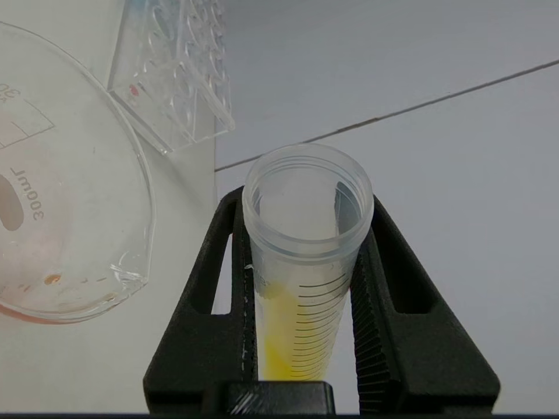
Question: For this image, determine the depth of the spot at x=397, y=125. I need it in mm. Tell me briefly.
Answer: From where the picture was taken, the spot at x=397, y=125 is about 387 mm away.

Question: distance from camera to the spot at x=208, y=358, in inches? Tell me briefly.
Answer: Measured from the camera, the spot at x=208, y=358 is 2.8 in away.

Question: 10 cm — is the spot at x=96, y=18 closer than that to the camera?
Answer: no

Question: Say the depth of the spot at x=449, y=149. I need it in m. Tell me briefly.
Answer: The depth of the spot at x=449, y=149 is 0.356 m.

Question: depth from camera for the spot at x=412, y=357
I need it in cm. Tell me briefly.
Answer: From the viewpoint of this photo, the spot at x=412, y=357 is 7.2 cm away.

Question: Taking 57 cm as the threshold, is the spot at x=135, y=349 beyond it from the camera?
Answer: no

